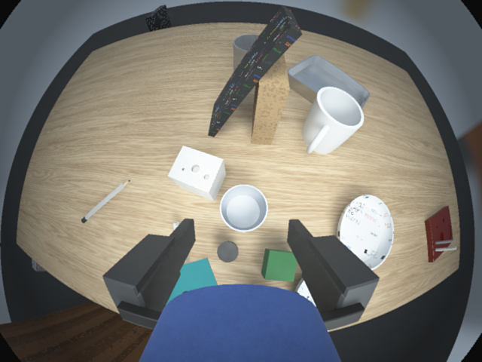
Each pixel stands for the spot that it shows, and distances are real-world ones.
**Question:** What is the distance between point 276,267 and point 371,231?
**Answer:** 20.0 centimeters

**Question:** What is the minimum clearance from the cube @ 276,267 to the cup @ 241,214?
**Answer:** 3.5 centimeters

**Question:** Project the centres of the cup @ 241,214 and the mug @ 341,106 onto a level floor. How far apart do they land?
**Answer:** 20.5 centimeters

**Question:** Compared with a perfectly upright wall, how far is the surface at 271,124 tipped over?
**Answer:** 0 deg

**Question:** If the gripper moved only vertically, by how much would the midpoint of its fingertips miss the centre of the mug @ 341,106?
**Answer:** 23.1 centimeters

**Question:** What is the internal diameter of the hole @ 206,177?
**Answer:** 0.8 centimeters

